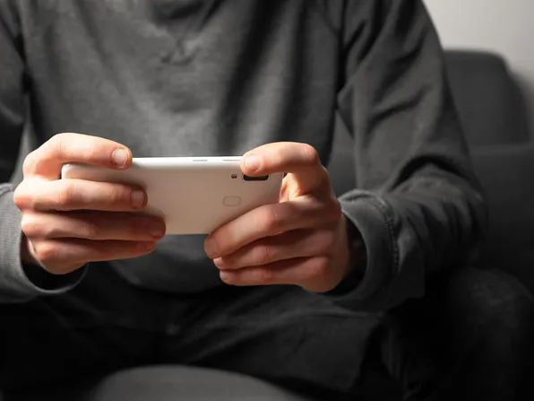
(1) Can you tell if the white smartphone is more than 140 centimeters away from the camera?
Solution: nope
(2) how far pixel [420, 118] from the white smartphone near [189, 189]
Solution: Close to 31.0 centimeters.
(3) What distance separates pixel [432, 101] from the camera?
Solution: I'd say 95.6 centimeters.
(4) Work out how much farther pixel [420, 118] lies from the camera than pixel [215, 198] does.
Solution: The gap is 21.4 centimeters.
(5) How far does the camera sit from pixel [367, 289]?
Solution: 80.5 centimeters, roughly.
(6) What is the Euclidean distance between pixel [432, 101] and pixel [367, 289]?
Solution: My estimate is 23.1 centimeters.
